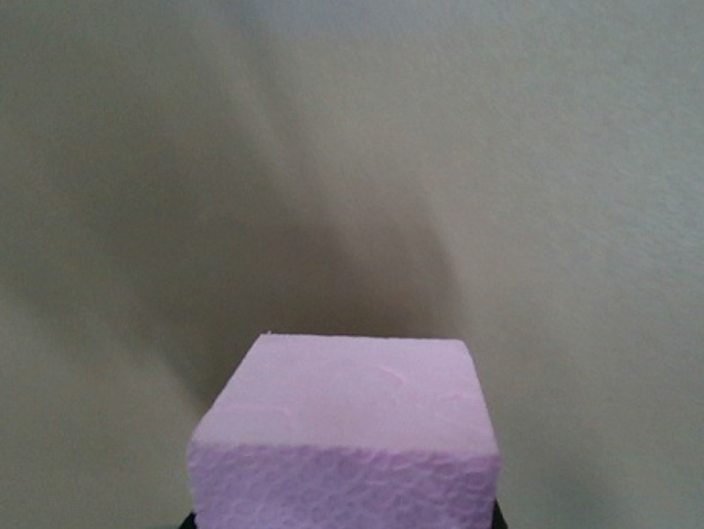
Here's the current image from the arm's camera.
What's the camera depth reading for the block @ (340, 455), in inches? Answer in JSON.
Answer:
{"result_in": 4.3}
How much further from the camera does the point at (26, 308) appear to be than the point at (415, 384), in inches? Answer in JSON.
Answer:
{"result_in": 2.6}
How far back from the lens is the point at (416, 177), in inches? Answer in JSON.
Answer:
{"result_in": 6.7}
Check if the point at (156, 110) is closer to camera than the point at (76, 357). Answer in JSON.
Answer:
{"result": true}
